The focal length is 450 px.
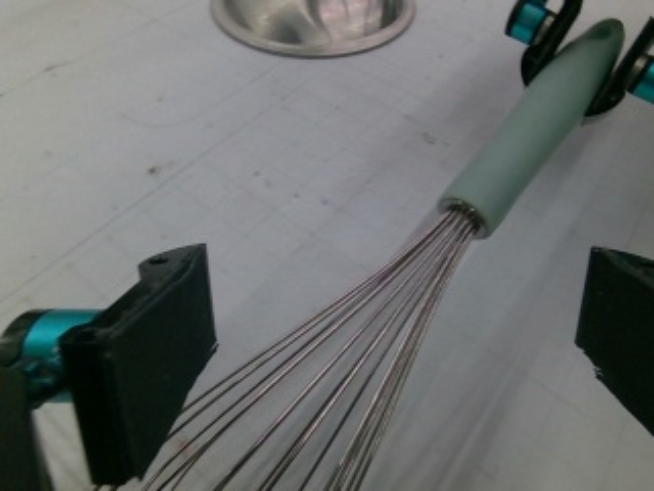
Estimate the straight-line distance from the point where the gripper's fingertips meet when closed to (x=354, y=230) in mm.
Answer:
96

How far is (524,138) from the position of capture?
15.5 cm

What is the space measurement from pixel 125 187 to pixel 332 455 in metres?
0.159

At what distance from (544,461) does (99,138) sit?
256 mm

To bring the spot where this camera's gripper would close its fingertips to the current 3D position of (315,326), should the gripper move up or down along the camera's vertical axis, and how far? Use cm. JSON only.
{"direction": "down", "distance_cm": 2.5}

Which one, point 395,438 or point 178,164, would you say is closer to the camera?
point 395,438

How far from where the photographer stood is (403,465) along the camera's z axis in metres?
0.150

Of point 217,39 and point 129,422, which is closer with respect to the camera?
point 129,422

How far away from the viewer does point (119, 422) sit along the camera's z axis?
67 millimetres

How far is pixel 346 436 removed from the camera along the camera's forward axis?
15.6cm

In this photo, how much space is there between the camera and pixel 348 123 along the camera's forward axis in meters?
0.251

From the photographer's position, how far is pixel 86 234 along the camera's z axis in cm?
20.7

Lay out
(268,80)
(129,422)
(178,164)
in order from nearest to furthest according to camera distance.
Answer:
(129,422)
(178,164)
(268,80)

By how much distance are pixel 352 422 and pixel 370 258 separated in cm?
7.1

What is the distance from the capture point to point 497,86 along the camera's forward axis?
27.2cm

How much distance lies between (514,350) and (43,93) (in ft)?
0.943

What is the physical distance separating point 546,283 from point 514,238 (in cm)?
2.6

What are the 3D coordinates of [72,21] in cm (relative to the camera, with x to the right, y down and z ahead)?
(-17.3, -15.3, 31.1)

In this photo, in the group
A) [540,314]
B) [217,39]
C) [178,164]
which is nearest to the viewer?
[540,314]

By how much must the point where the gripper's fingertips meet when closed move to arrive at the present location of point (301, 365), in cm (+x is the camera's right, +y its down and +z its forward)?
(-2.6, 3.8, 5.9)

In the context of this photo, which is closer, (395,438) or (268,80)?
(395,438)

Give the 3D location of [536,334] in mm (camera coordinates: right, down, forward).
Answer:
(86, 37, 177)

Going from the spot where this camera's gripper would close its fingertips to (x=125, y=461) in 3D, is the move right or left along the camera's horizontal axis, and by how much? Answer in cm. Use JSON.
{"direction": "left", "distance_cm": 4.7}

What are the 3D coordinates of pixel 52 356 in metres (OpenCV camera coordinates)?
(-0.044, 0.018, 0.073)

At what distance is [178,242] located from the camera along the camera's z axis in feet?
0.671

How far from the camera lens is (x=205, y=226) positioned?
20.9 cm
